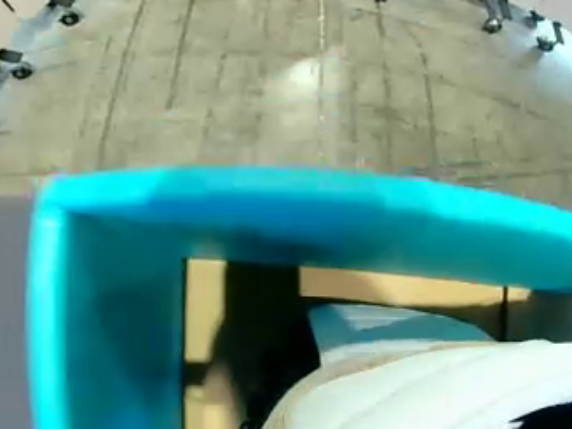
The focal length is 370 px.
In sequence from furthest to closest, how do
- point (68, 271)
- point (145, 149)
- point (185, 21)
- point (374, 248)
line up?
point (185, 21), point (145, 149), point (374, 248), point (68, 271)

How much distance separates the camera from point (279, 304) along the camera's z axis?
0.208 meters

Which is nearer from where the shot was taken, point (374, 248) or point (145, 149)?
point (374, 248)

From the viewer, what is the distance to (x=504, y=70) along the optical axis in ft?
4.032

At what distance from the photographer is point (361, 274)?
215mm

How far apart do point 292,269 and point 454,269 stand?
9.2cm

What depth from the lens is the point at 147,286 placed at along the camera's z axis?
0.480ft

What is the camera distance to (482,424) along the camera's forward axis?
6.9cm

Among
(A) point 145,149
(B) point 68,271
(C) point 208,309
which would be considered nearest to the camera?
(B) point 68,271

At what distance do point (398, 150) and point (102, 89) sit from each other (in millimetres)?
980

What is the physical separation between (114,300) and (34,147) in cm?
126.7

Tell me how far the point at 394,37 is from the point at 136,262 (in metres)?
1.356

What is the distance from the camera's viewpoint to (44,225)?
7.7cm

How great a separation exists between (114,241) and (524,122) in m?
1.489

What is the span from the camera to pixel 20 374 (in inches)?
7.60

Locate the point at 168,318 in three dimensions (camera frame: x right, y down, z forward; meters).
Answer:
(-0.060, 0.051, 0.175)

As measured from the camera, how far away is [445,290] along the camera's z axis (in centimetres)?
21.6

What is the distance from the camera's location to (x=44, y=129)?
106.8 cm

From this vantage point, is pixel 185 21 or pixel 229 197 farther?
pixel 185 21

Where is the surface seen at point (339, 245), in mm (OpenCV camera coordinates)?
(20, 11, 136)

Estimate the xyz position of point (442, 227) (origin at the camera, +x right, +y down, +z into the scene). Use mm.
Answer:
(42, 2, 95)

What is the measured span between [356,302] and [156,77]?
1.145 metres

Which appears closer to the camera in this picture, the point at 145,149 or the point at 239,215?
the point at 239,215
